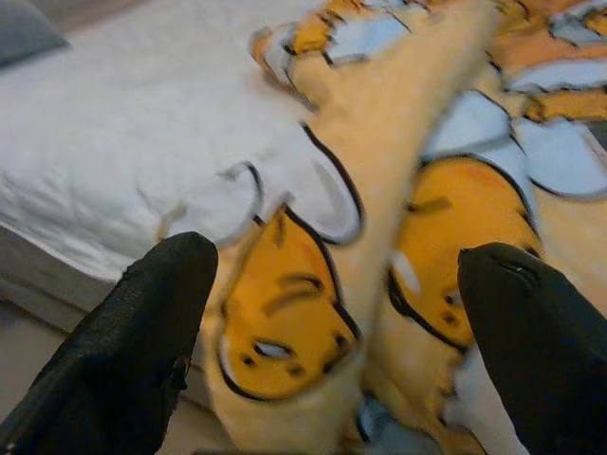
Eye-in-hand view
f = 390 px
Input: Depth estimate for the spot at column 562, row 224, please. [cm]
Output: 27 cm
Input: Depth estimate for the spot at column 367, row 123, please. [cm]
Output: 31 cm
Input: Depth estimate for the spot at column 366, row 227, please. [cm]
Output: 26 cm
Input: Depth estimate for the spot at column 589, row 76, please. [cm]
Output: 41 cm
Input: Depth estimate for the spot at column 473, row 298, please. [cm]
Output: 9 cm
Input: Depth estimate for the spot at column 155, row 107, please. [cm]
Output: 55 cm
